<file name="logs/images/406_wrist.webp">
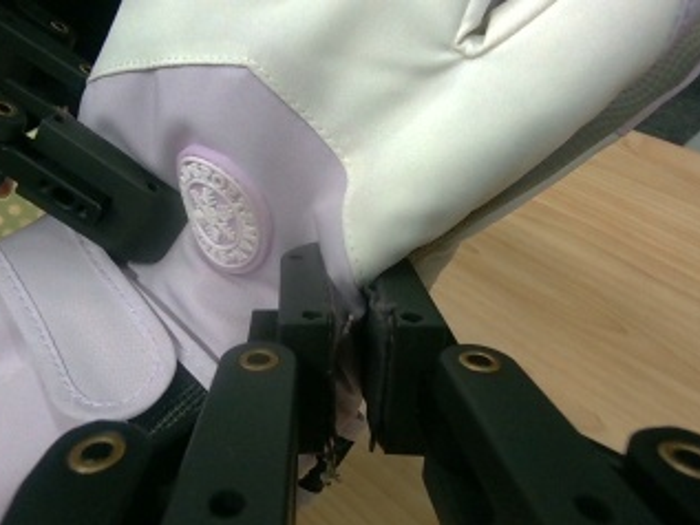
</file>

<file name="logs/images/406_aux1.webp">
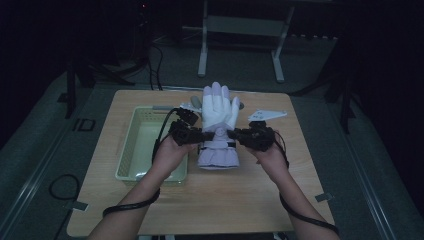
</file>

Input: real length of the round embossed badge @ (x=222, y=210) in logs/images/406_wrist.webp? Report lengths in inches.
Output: Roughly 1.2 inches.
